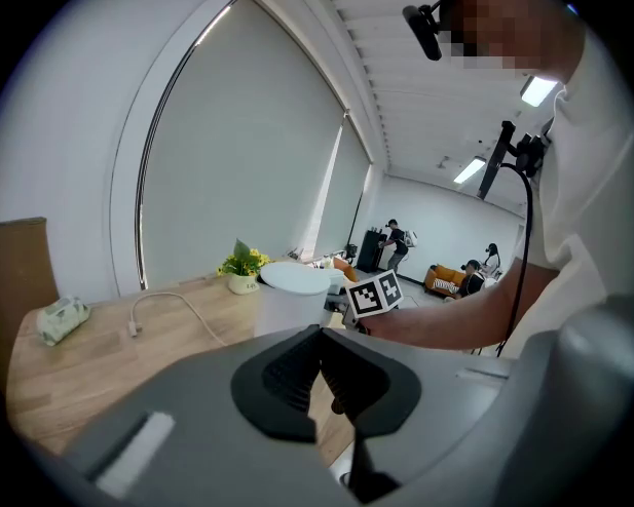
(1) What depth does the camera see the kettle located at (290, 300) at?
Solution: Approx. 24.3 cm
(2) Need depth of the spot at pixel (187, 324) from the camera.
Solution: Approx. 34.9 cm
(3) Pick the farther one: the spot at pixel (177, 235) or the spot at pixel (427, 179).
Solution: The spot at pixel (427, 179)
